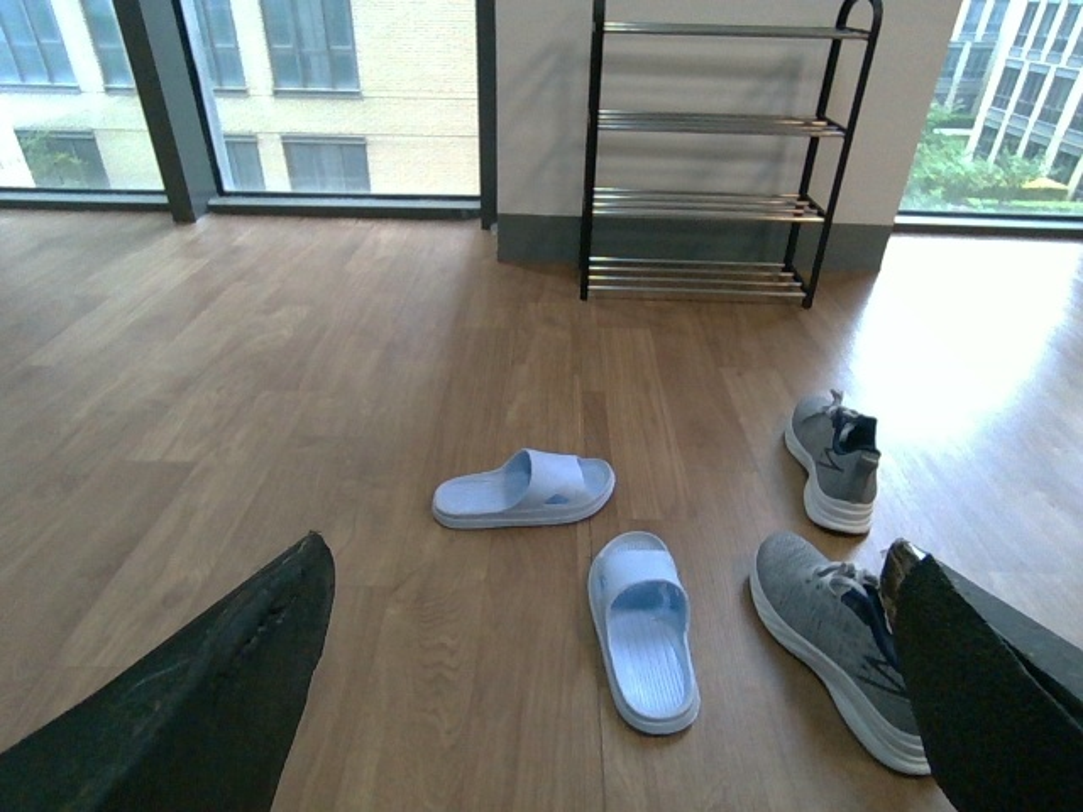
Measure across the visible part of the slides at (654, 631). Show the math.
Real span ≈ 9.0 cm
Edges: (602, 644), (689, 624)
Apparent span = √((689 - 602)² + (644 - 624)²) = 89 px
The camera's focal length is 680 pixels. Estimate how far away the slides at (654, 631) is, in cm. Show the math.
Distance = focal length · real span / apparent span = 680 · 9.0 / 89 = 68.8 cm
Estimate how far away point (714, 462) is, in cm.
94.8
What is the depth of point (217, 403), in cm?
106.6
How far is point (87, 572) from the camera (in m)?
0.759
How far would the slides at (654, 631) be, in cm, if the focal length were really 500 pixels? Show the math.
Distance = focal length · real span / apparent span = 500 · 9.0 / 89 = 50.6 cm
